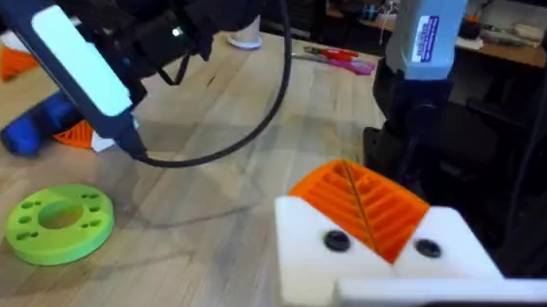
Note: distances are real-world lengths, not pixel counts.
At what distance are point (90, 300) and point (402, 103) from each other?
366mm

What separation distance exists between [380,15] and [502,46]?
57.9cm

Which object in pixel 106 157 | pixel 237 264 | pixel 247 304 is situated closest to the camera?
pixel 247 304

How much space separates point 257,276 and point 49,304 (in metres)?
0.171

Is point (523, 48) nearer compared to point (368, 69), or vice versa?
point (368, 69)

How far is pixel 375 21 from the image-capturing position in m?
1.818

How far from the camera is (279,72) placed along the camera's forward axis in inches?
28.51

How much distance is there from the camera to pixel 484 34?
1.580 metres

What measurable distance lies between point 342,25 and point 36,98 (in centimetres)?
166.3

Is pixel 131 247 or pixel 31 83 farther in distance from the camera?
pixel 31 83

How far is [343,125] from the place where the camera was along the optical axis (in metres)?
0.584

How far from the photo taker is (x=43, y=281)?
0.936 ft

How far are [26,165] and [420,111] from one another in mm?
450

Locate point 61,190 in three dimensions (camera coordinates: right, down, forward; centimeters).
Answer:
(-21.2, 3.7, 34.4)

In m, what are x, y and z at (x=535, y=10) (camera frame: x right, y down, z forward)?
(1.164, -0.638, 1.623)

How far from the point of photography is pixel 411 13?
14.37 inches

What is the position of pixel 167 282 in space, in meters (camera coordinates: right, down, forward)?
(-0.093, 0.113, 0.304)

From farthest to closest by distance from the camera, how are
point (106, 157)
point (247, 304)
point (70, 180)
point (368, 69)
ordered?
point (368, 69), point (106, 157), point (70, 180), point (247, 304)

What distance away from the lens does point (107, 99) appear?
0.265 m

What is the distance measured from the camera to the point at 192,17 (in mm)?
340

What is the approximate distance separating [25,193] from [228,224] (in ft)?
0.701

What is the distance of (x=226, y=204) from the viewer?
15.49 inches

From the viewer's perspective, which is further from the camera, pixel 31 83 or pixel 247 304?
pixel 31 83
